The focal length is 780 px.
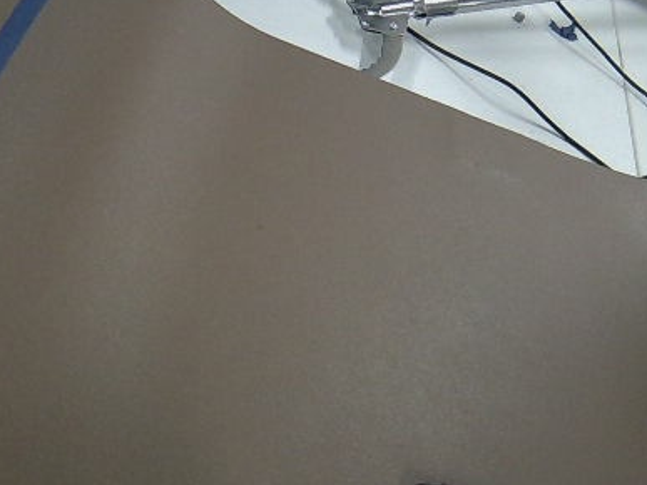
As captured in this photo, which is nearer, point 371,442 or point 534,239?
point 371,442

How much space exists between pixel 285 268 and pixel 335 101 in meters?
0.104

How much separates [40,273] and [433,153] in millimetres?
192

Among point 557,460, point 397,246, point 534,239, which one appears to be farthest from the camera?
point 534,239

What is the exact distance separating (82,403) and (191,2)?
209 mm

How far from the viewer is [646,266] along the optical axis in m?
0.378

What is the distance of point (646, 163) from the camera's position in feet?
2.021

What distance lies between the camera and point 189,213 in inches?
11.77

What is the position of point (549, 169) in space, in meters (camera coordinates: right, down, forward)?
(0.112, -0.036, 0.395)

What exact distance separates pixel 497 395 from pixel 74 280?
0.164 m

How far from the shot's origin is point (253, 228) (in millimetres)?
306

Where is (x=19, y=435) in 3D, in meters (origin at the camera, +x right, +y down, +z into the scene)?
(-0.091, 0.058, 0.227)

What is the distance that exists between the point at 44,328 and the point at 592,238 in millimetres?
255

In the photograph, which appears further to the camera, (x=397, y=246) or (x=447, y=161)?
(x=447, y=161)

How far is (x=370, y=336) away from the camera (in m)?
0.296

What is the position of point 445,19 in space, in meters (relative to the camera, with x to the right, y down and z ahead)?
(0.097, -0.179, 0.634)

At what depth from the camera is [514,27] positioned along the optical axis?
26.14 inches

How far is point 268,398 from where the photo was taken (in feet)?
0.871

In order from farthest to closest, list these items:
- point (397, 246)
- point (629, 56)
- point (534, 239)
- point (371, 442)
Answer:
point (629, 56), point (534, 239), point (397, 246), point (371, 442)

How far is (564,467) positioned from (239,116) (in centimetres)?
19.4

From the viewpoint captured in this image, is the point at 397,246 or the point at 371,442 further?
the point at 397,246

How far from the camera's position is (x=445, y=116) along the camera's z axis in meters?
0.392

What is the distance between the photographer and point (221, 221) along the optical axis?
0.992 ft
